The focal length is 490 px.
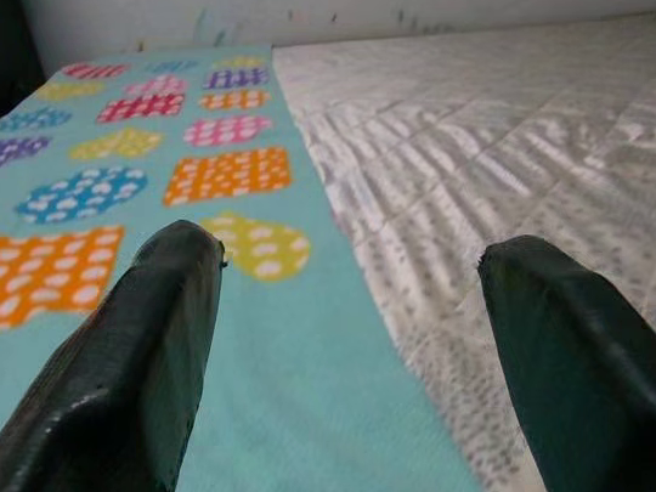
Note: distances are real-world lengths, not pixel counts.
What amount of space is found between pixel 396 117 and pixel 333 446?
555mm

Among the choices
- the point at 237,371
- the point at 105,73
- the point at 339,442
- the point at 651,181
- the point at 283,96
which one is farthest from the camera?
the point at 105,73

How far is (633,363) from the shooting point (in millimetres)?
63

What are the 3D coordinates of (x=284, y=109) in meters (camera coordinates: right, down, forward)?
(-0.069, -0.214, 0.777)

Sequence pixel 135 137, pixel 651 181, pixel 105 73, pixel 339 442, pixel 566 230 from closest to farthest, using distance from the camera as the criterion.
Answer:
pixel 339 442, pixel 566 230, pixel 651 181, pixel 135 137, pixel 105 73

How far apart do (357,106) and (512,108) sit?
8.92 inches

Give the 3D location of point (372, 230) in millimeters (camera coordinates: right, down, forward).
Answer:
(37, -14, 429)

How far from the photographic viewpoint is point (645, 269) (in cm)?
35.7

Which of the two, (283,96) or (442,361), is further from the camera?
(283,96)

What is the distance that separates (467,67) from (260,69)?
0.428 meters

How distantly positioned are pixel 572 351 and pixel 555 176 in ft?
1.589

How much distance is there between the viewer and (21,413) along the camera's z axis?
0.057m

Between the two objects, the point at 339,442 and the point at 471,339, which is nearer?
the point at 339,442

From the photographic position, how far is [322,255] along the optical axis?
1.295 feet

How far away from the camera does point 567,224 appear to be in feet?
1.377

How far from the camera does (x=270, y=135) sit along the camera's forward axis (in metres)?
0.672

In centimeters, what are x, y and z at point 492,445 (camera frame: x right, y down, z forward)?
(7.7, 9.4, 24.2)

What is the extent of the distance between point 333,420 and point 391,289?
0.120 meters

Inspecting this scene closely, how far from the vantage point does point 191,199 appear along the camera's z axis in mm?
506

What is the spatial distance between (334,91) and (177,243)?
2.720 feet

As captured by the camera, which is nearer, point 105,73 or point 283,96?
point 283,96

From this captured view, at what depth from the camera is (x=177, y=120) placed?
2.480ft

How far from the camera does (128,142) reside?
26.91 inches
